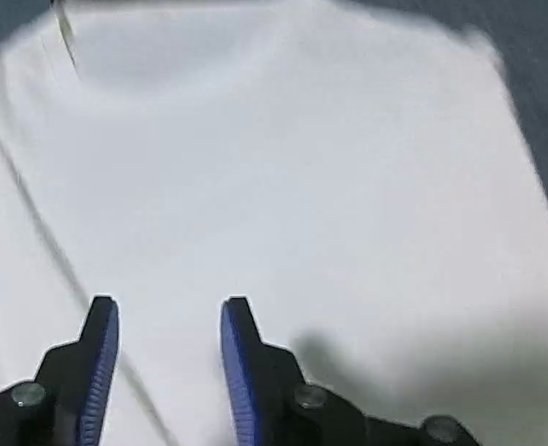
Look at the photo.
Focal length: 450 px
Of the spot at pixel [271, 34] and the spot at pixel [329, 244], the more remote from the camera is the spot at pixel [271, 34].
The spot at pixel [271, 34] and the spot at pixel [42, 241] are 184 millimeters apart.
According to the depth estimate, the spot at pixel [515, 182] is 188 millimeters from the camera.
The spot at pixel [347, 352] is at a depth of 178 millimeters.
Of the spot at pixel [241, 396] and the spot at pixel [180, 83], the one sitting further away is the spot at pixel [180, 83].
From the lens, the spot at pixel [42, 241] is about 218 millimeters away.
